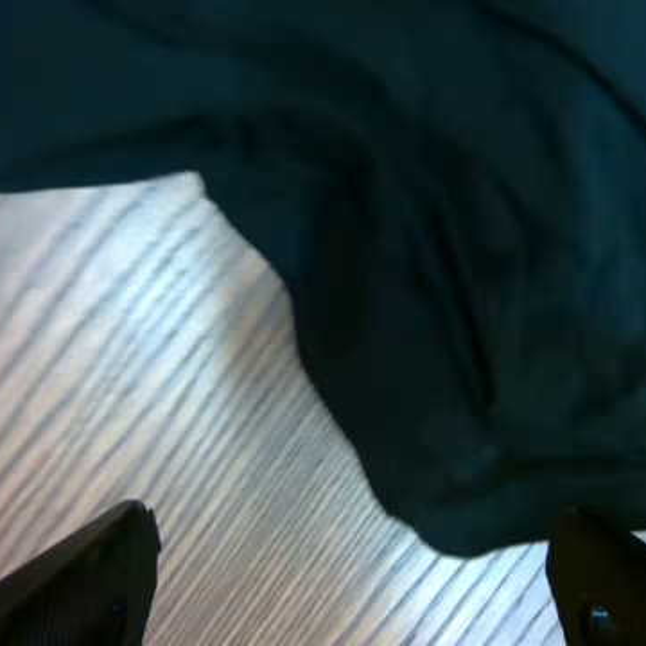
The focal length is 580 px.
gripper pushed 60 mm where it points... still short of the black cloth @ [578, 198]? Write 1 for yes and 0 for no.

1

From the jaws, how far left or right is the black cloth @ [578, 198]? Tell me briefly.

Should be 67 mm right.

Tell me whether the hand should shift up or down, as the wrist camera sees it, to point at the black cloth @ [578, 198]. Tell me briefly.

I'd say up.

